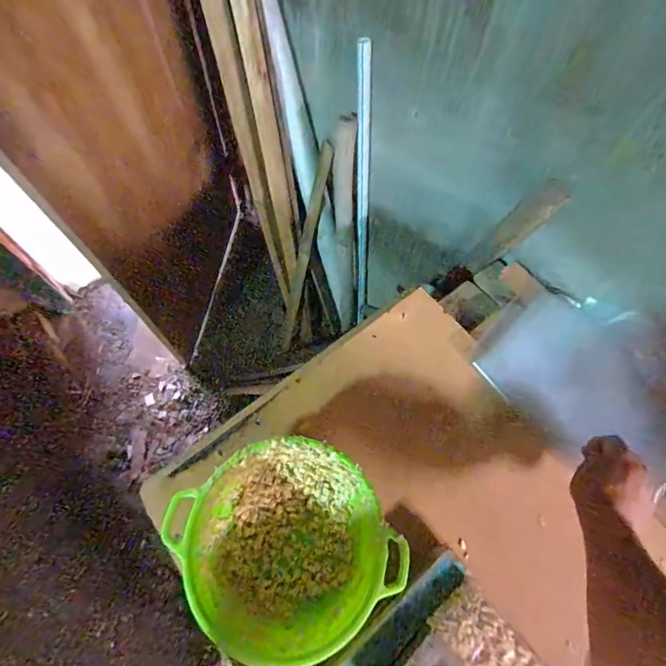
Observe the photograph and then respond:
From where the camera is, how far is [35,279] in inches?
59.03

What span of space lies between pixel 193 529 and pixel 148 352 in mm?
1378

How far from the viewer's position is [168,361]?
163.6 cm

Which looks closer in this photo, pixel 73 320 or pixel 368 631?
pixel 368 631

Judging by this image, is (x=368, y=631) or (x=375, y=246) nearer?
(x=368, y=631)

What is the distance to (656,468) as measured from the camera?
0.595 meters

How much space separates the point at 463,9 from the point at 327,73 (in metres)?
0.384

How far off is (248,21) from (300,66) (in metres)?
0.153

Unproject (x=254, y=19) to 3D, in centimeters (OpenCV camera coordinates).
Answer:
(-16.7, -66.6, 83.0)

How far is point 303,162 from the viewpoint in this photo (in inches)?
42.61

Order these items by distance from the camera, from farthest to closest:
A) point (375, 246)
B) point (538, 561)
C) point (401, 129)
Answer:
1. point (375, 246)
2. point (401, 129)
3. point (538, 561)

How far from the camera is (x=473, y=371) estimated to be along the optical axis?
636 millimetres

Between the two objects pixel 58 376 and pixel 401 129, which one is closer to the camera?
pixel 401 129

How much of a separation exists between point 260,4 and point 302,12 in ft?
0.291

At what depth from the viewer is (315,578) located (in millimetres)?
472

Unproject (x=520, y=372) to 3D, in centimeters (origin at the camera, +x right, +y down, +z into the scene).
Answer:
(30.9, 6.6, 64.6)

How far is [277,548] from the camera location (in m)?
0.480

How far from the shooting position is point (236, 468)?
0.447m

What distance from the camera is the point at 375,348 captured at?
0.642 metres

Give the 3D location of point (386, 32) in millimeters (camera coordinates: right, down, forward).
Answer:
(96, -536, 698)

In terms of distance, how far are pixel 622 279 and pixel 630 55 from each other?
312 mm

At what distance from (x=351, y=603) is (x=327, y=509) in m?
0.111

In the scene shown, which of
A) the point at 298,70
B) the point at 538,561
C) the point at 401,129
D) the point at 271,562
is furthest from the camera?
the point at 298,70
